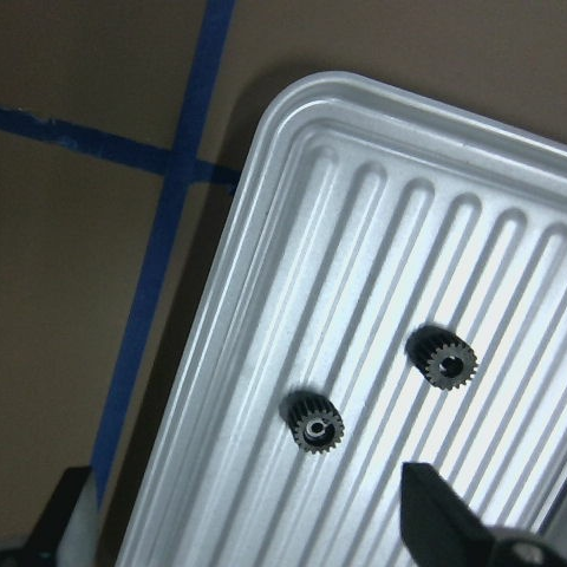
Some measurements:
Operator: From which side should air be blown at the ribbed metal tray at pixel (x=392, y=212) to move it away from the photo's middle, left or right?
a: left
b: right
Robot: a
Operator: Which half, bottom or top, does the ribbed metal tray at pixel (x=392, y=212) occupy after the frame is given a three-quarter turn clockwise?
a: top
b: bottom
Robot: a
